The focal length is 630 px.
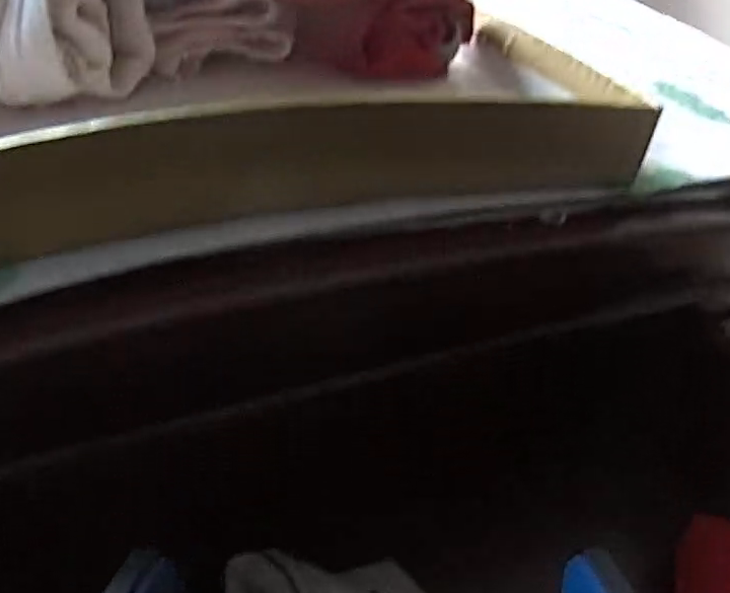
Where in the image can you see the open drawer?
[282, 515]

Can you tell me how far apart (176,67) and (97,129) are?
0.092 metres

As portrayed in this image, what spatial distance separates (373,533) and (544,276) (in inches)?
4.57

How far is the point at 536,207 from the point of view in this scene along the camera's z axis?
0.144 metres

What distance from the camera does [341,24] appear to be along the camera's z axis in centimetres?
18.3

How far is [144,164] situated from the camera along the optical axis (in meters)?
0.104

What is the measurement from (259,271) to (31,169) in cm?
4.6

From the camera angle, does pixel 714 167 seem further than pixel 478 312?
Yes

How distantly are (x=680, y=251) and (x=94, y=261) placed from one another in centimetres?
15.8

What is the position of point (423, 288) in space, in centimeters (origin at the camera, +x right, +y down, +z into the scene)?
(1.2, -0.2, 13.0)

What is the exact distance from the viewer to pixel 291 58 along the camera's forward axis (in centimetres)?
19.7

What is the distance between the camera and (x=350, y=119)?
0.115m

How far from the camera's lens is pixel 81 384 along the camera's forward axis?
10.4cm

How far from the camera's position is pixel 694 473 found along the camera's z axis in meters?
0.243

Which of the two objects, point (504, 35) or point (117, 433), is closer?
point (117, 433)

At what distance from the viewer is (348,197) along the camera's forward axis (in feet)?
0.417

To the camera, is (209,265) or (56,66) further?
(56,66)

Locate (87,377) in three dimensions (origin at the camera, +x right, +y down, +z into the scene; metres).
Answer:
(-0.050, 0.013, 0.104)
